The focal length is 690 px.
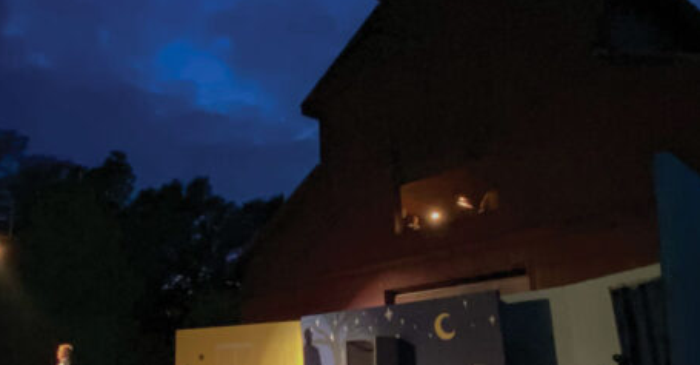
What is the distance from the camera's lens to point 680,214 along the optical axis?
3638 mm

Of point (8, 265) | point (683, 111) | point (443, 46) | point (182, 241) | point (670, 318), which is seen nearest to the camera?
point (670, 318)

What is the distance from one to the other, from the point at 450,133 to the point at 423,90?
1.08m

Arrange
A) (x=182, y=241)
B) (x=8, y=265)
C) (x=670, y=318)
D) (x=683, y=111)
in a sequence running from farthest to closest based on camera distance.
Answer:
(x=182, y=241), (x=8, y=265), (x=683, y=111), (x=670, y=318)

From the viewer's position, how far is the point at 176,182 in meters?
21.3

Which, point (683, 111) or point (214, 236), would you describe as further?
point (214, 236)

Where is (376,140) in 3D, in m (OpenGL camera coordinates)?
(0.44, 0.78, -12.94)

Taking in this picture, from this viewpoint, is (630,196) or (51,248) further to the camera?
(51,248)

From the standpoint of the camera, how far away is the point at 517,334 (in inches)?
365

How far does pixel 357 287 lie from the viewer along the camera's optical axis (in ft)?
41.4

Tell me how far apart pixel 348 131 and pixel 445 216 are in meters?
2.95

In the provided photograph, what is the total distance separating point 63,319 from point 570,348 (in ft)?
35.2

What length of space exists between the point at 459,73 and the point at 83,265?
921 cm

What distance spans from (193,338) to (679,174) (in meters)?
11.3

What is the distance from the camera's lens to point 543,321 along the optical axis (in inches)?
362

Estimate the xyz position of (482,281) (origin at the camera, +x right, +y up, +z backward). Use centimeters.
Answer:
(197, -149, -1092)

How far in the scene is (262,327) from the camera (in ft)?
41.9

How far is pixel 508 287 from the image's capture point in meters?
10.6

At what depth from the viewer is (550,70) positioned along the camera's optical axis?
1054 cm

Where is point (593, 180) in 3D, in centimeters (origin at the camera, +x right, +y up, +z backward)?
(324, 3, -978)

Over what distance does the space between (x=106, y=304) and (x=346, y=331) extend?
6.85 meters

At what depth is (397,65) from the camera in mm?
12926

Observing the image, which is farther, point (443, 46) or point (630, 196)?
point (443, 46)
